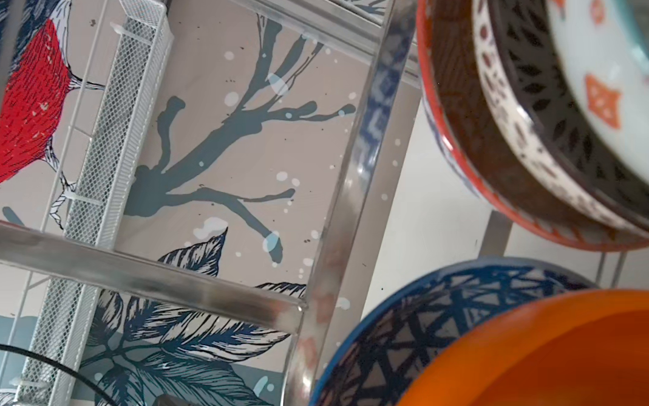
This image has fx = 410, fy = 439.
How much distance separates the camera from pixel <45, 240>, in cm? Its depth is about 14.5 cm.
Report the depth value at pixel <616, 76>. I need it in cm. Estimated at 6.4 cm.
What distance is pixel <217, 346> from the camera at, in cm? I'd say 56.7 cm.
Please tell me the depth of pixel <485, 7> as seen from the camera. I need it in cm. About 9.1 cm from the camera.
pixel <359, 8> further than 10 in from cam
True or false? True
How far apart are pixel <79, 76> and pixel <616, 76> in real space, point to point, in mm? About 607 mm.
